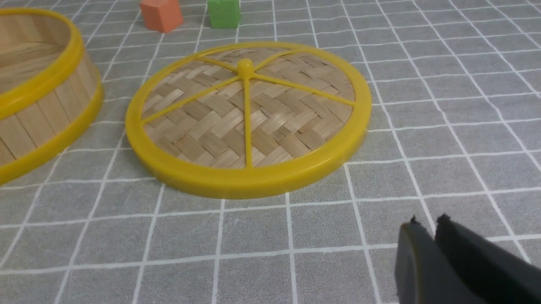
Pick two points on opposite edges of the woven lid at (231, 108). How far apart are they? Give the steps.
Real size ≈ 19.1 cm
Opposite edges: (142, 115), (354, 100)
Size in the image = √((354 − 142)² + (115 − 100)²) = 213 px
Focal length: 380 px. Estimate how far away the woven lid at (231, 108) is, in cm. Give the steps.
Distance from the camera = focal length × real size ÷ size in the image = 380 × 19.1 ÷ 213 = 34.1 cm
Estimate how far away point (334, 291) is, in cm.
23.4
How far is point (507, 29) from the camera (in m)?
0.457
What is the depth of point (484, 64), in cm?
40.5
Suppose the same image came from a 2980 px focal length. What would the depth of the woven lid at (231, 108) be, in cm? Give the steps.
Distance from the camera = focal length × real size ÷ size in the image = 2980 × 19.1 ÷ 213 = 267.2 cm
